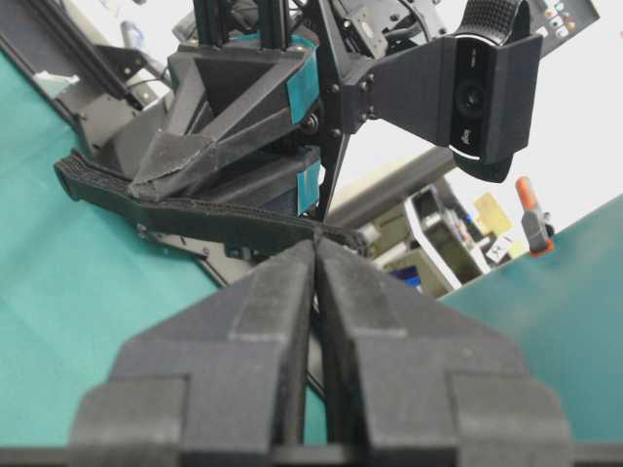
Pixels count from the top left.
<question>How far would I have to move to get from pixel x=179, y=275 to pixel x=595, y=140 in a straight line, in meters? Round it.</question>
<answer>2.5 metres</answer>
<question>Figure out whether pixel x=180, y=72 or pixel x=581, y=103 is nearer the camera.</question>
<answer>pixel x=180, y=72</answer>
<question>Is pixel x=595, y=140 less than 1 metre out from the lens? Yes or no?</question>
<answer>no</answer>
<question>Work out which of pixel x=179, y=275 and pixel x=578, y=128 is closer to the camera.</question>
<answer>pixel x=179, y=275</answer>
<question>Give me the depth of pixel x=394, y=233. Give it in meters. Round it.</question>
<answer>2.9 metres</answer>
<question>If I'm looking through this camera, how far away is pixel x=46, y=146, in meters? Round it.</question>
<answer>0.6 metres</answer>
